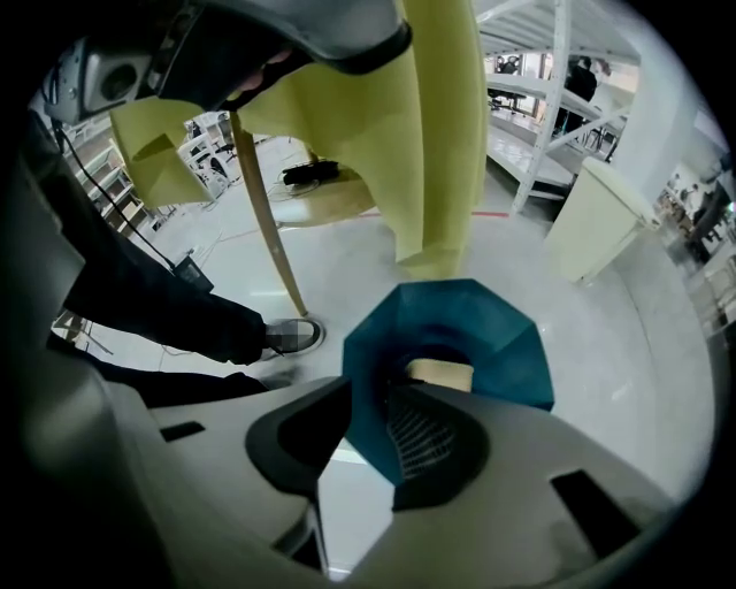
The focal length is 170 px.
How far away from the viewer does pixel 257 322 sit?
417mm

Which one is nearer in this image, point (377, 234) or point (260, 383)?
point (260, 383)

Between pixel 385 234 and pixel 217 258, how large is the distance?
3.057 feet

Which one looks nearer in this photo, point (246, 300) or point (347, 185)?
point (347, 185)

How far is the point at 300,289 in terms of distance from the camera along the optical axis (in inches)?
23.56

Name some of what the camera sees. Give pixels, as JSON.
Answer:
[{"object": "dark teal trash bin", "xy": [459, 307]}, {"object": "tan container", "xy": [439, 373]}]

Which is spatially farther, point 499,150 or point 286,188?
point 499,150

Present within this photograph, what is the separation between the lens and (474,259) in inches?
21.91

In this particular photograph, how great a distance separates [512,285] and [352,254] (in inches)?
22.95

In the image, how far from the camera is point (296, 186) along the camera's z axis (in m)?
0.429

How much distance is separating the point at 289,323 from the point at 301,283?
171mm

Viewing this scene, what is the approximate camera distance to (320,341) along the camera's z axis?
1.594 feet

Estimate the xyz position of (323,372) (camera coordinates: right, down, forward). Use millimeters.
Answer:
(-125, 232, 445)

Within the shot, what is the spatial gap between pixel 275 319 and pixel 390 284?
41.3 cm

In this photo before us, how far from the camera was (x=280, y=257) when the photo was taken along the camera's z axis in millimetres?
382

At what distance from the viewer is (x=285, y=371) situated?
45.6cm

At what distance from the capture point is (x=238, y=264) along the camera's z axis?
2.393 feet

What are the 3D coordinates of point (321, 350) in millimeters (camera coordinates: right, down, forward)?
(-138, 179, 478)
